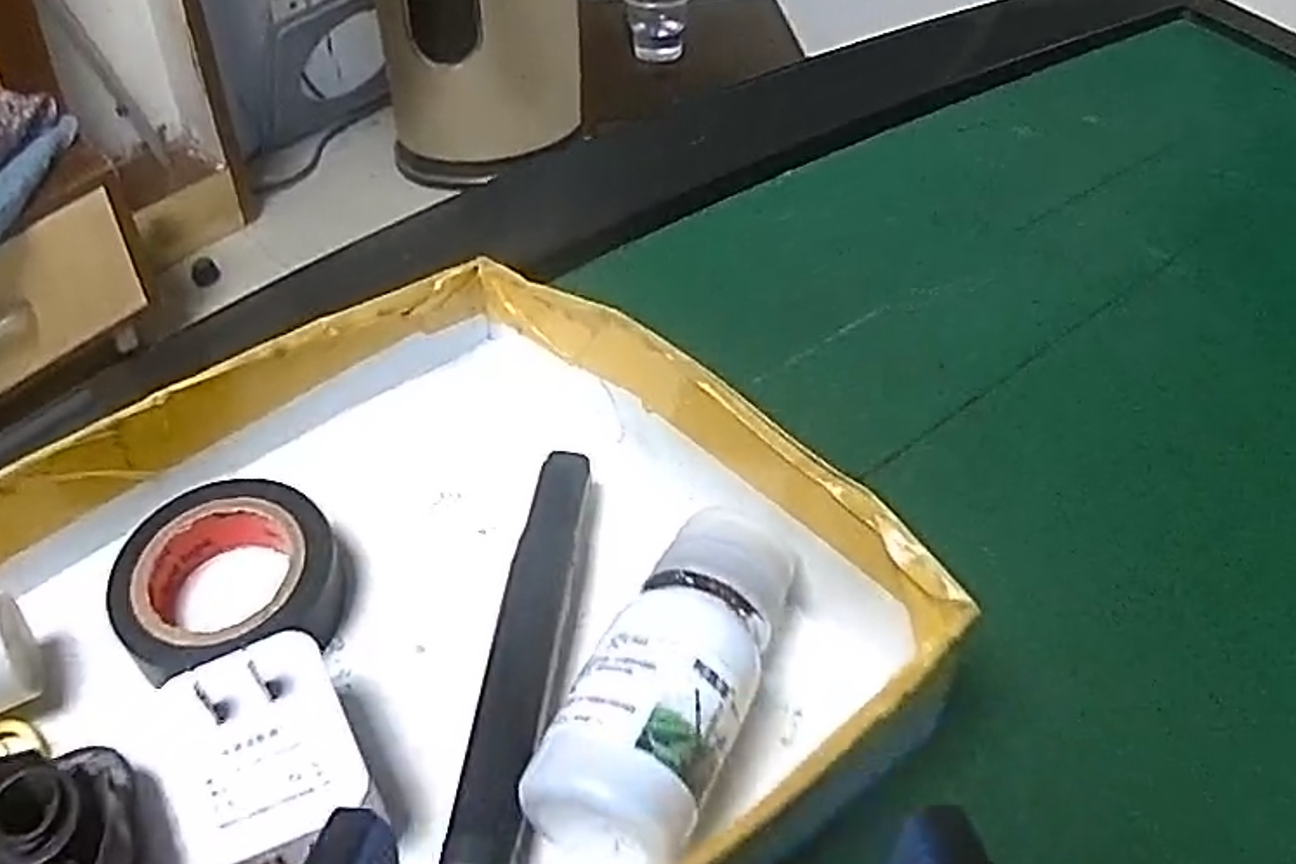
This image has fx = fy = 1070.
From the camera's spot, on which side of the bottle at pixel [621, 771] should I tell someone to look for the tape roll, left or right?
Left
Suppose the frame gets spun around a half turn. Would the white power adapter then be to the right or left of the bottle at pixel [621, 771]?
Right
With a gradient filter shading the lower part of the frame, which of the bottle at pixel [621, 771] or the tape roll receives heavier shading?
The bottle
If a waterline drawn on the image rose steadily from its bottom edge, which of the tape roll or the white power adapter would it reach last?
The tape roll
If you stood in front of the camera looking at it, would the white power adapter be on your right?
Yes
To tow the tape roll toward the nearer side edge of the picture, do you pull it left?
Yes
